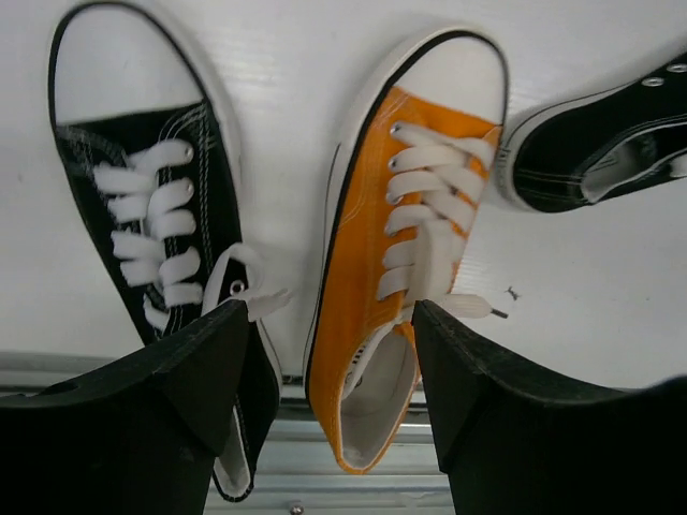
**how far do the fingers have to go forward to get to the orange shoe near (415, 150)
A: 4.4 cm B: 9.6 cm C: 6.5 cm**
B

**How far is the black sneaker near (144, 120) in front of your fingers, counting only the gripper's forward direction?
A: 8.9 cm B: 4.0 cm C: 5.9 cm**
A

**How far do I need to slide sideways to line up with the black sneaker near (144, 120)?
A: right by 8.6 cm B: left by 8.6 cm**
B

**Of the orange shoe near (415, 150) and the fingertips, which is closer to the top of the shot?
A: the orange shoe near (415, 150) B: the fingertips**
A

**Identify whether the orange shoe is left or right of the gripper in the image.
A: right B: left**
A

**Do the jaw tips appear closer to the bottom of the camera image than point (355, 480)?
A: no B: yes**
A

